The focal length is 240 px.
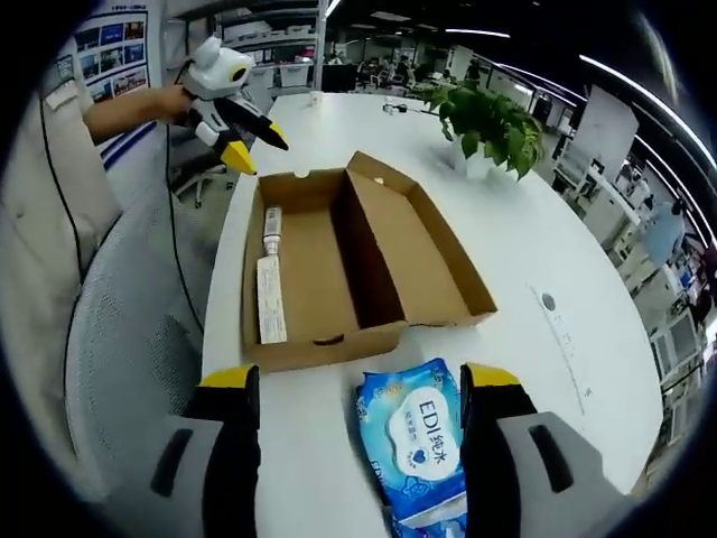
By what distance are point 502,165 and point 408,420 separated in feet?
3.11

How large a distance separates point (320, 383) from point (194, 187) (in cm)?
221.1

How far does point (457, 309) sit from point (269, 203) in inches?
13.97

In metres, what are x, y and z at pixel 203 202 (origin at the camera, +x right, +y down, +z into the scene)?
(-1.266, -0.505, 1.564)

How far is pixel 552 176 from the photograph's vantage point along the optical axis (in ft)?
8.21

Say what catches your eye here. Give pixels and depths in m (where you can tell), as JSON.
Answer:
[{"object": "grey mesh chair", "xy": [123, 336]}, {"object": "box", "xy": [336, 263], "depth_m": 0.363}, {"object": "wipes pack", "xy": [417, 443], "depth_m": 0.182}, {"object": "plant", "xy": [487, 123], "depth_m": 0.455}]

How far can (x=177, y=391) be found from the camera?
211 mm

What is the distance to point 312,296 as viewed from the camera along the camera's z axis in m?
0.32

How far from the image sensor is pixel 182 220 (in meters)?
0.29

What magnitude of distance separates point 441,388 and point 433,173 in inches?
21.90

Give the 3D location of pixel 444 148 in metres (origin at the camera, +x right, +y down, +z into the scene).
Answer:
(0.310, -0.426, 0.753)

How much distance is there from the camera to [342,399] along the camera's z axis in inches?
9.50

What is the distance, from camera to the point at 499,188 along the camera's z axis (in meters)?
0.61

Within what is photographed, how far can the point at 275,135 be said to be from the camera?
0.29m

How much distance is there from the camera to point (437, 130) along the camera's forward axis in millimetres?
907

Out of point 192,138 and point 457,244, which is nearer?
point 457,244

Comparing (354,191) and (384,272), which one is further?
(354,191)

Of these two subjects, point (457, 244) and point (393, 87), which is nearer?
point (457, 244)
